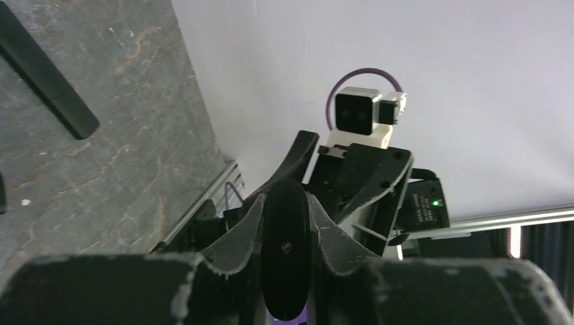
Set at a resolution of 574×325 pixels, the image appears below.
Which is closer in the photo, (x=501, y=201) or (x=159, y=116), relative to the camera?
(x=159, y=116)

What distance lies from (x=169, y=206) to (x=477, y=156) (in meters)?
0.72

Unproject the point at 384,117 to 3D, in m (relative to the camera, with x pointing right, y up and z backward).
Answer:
(0.095, 0.044, -0.291)

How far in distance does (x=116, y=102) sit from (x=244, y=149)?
41.2 centimetres

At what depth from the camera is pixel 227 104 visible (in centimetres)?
78.0

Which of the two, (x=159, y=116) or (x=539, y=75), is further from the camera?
(x=539, y=75)

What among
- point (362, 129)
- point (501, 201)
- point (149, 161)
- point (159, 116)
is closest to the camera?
point (362, 129)

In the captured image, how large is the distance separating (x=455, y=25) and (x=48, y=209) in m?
0.78

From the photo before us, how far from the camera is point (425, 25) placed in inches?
25.40

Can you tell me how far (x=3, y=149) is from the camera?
287mm

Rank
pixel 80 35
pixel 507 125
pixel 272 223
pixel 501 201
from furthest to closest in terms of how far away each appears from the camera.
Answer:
pixel 501 201
pixel 507 125
pixel 80 35
pixel 272 223

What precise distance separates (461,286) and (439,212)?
0.999ft

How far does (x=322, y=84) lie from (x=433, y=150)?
33.0 cm

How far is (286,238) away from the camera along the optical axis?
9.9 centimetres

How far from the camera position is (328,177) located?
295 mm

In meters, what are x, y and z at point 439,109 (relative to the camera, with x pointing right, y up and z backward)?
(0.367, 0.129, -0.710)

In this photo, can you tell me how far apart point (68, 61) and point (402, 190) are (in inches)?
16.45

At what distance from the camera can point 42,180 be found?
0.32 metres

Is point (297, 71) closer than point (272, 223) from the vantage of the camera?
No

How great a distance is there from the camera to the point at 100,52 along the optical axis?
0.43 m

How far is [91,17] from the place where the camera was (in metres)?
0.42

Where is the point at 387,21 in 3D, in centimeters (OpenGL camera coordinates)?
(22.4, 31.2, -65.3)

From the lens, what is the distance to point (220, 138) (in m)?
0.81
